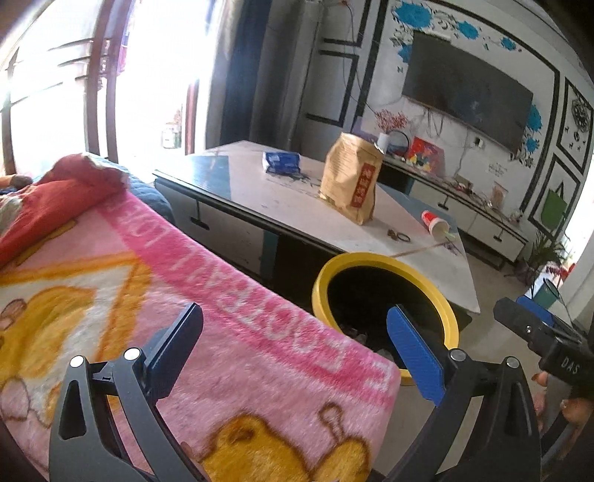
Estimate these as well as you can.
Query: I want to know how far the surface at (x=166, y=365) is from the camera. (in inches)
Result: 2.6 in
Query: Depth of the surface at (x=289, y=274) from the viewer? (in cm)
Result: 71.5 cm
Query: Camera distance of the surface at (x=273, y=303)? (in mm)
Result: 246 mm
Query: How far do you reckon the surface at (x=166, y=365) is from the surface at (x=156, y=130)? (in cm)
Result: 298.4 cm
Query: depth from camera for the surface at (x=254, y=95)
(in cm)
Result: 168.6 cm
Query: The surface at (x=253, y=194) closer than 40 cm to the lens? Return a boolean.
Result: False
